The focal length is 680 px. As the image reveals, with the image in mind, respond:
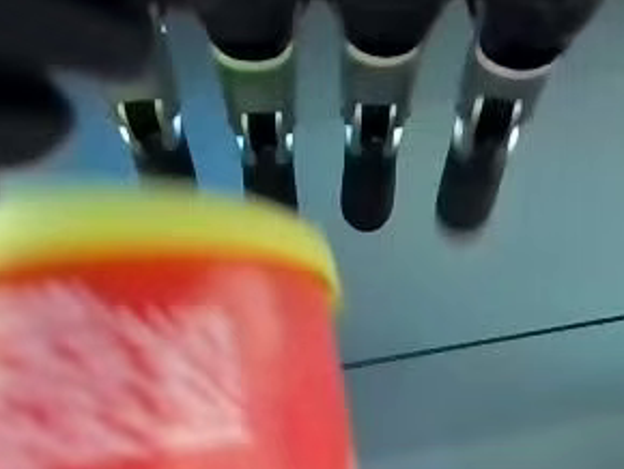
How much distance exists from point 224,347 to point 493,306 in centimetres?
22.7

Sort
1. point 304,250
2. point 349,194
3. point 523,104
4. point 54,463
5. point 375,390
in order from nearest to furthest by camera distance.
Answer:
1. point 54,463
2. point 304,250
3. point 523,104
4. point 349,194
5. point 375,390

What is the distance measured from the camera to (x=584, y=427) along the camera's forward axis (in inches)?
10.74

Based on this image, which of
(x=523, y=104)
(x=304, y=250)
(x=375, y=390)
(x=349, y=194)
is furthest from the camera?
(x=375, y=390)

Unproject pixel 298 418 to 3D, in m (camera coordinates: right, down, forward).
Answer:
(-0.002, 0.026, 0.092)

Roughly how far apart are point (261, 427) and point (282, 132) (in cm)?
6.6

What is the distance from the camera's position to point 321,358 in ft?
0.329

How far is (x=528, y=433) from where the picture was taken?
0.275m

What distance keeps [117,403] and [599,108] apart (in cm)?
29.4

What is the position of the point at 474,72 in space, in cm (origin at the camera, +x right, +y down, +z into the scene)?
(2.7, -2.7, 12.0)

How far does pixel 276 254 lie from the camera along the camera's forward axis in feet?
0.318

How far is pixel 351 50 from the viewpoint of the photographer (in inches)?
4.64

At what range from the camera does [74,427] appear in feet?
0.270

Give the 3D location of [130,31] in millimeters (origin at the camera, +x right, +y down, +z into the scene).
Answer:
(-16, -17, 63)

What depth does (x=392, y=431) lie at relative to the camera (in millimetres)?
282

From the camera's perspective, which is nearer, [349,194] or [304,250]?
[304,250]

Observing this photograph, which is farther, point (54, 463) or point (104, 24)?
point (54, 463)

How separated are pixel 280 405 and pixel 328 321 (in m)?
0.020

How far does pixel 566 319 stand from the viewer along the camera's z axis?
0.951 ft

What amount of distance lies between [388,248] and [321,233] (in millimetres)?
32

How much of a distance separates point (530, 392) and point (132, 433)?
232 millimetres

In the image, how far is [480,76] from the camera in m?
0.119

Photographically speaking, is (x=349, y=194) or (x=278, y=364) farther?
(x=349, y=194)
